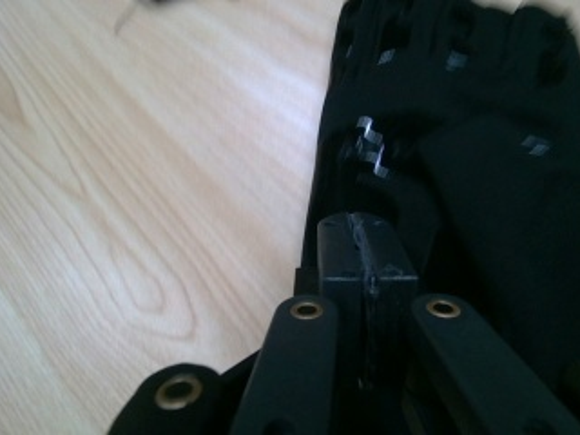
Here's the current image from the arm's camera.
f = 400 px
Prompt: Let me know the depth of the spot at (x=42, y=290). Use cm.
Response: 13.4 centimeters

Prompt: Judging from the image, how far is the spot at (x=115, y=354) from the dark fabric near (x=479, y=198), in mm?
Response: 116 millimeters

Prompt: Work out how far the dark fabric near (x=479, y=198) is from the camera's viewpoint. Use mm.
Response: 106 millimeters

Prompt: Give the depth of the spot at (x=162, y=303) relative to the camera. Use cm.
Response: 12.8 centimeters

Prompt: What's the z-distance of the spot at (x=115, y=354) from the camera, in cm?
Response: 12.3 centimeters

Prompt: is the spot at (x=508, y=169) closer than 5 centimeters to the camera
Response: no

